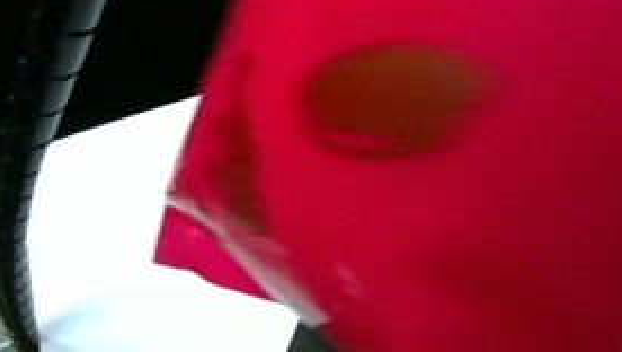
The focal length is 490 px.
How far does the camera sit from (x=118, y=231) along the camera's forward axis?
0.284m

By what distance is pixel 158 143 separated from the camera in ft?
1.191

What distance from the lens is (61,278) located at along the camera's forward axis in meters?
0.258

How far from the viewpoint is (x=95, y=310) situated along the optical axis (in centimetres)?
23.7

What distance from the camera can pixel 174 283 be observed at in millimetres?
243

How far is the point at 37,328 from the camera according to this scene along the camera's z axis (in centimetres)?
23.2

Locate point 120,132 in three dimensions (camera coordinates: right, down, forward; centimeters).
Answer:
(-14.5, -3.3, 38.7)

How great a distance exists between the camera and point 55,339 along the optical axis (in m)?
0.225

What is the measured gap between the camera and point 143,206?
0.984 feet

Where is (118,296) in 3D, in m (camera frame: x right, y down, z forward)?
(-0.092, 0.058, 0.242)

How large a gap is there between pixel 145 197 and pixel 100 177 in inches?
1.89

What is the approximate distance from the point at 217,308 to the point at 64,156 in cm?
20.8
